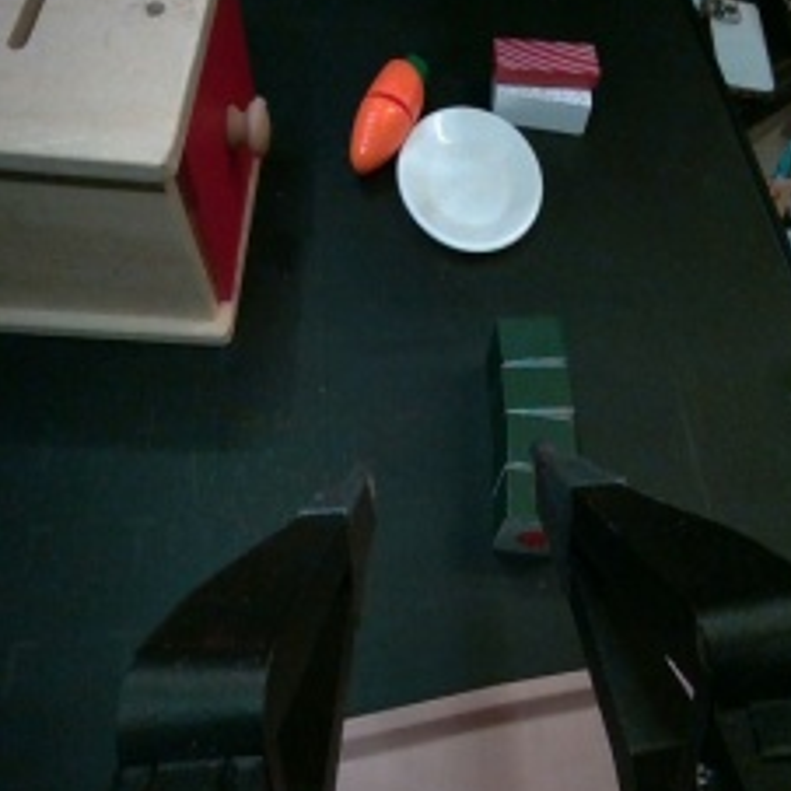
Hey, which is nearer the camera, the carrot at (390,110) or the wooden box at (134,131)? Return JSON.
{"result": "wooden box"}
